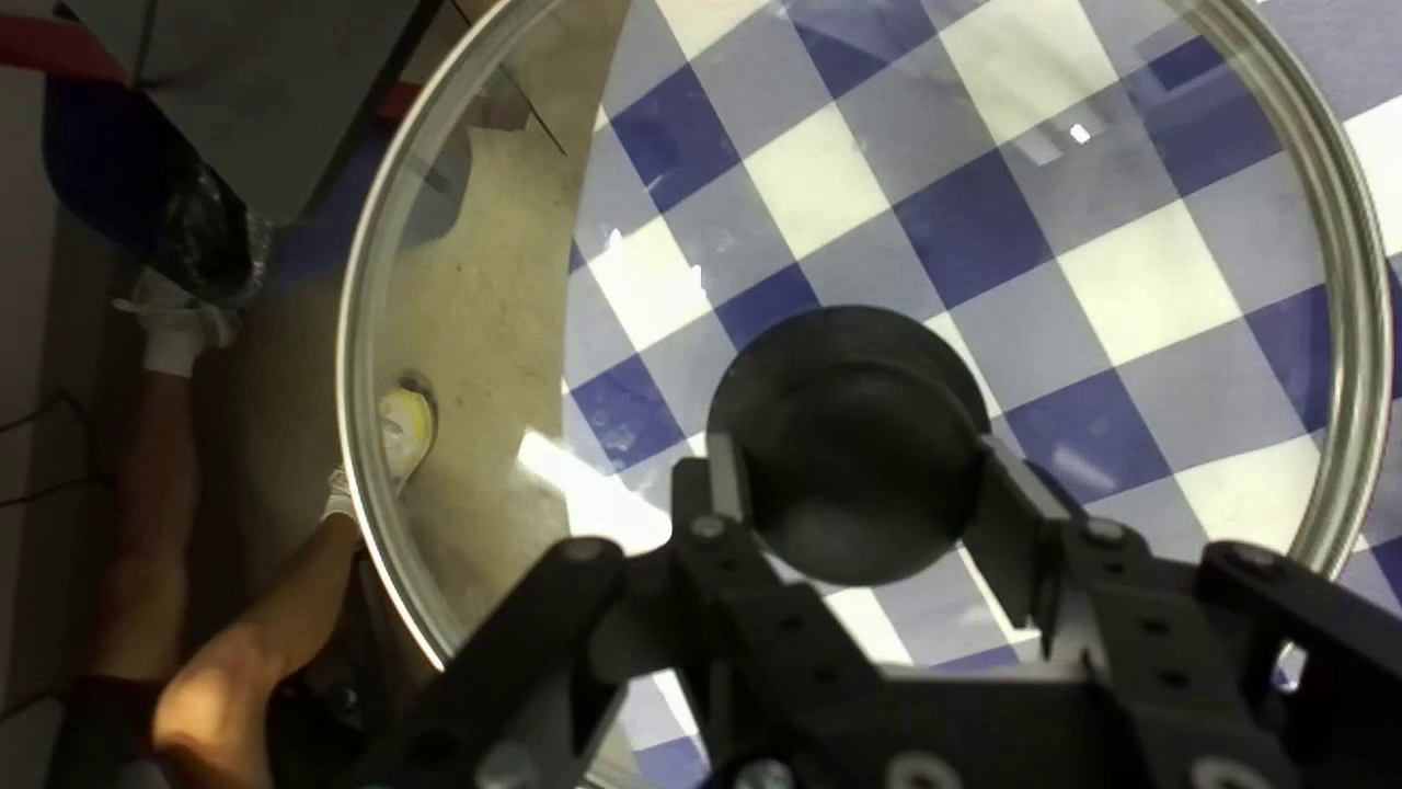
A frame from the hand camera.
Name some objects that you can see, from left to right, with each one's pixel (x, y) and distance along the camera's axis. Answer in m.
1. white shoe: [179, 326], 1.191 m
2. black plastic bag: [209, 242], 0.824 m
3. blue checkered tablecloth: [1091, 205], 0.271 m

